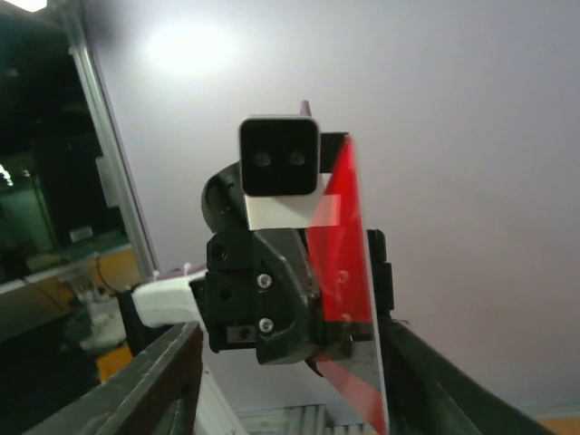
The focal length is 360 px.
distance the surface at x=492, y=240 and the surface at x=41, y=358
Approximately 3174 millimetres

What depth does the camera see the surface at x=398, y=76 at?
Approximately 613 millimetres

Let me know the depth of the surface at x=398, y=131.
Approximately 631 millimetres

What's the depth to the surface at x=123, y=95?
Approximately 695 millimetres

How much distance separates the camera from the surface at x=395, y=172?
Approximately 646 millimetres

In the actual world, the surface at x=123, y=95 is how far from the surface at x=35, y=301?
Approximately 2852 millimetres

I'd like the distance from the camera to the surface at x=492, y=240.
Approximately 646 millimetres

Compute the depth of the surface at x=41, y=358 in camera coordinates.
Approximately 2655 millimetres

